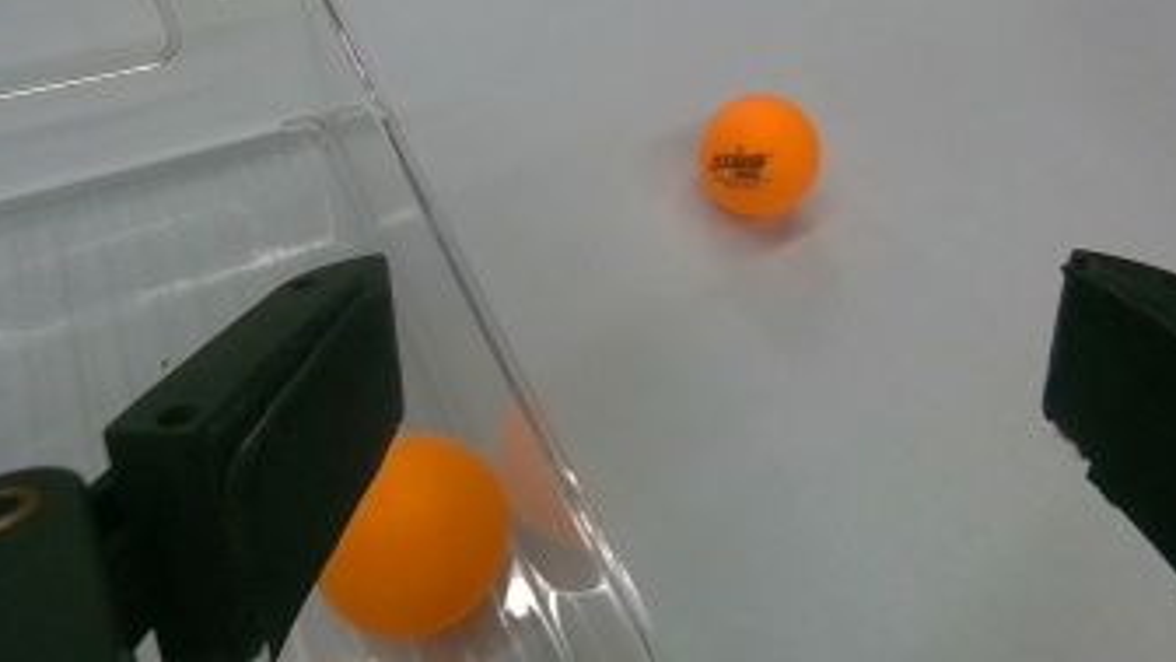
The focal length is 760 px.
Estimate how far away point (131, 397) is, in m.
0.195
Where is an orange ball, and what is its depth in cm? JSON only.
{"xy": [757, 141], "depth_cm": 23.4}
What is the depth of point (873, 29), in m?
0.337
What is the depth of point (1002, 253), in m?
0.267
